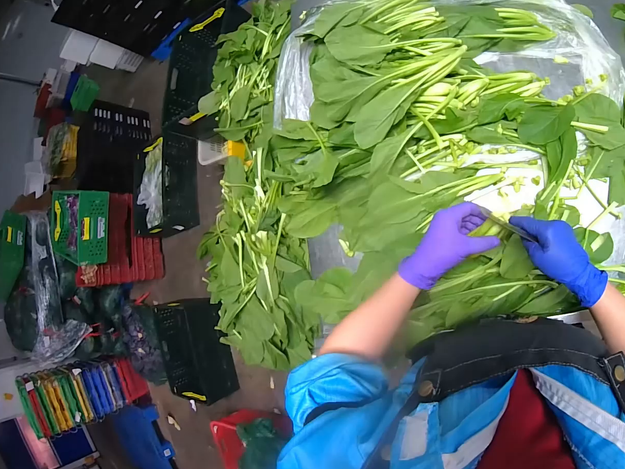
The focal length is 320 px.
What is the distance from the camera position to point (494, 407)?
17.8cm

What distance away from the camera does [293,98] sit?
66.0 cm

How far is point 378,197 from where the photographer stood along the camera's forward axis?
1.683ft

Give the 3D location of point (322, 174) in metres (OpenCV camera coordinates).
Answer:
(0.015, -0.096, 0.511)

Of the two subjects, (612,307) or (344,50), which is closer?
(612,307)

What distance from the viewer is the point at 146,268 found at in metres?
1.921

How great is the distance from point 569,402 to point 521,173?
0.424 metres

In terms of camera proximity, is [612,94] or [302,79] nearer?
[612,94]

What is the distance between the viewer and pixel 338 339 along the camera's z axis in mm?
382

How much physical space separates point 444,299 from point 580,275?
0.216 m

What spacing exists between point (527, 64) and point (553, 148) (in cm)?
19.3

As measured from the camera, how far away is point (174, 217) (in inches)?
67.50

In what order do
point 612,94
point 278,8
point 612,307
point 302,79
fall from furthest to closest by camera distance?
point 278,8 → point 302,79 → point 612,94 → point 612,307

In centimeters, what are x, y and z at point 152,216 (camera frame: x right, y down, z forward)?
(-100.9, -12.0, 180.7)

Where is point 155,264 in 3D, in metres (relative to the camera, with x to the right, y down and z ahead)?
(-1.101, 0.184, 1.998)

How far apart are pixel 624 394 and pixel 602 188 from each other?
16.07 inches

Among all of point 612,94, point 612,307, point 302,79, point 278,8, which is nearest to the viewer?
point 612,307

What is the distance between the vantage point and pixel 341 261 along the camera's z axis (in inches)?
24.46

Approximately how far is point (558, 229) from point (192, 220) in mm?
1833

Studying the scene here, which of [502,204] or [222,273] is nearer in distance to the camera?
[502,204]

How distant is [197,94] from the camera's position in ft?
4.732

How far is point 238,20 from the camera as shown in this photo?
1.052 metres

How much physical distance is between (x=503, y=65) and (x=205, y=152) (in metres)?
1.378
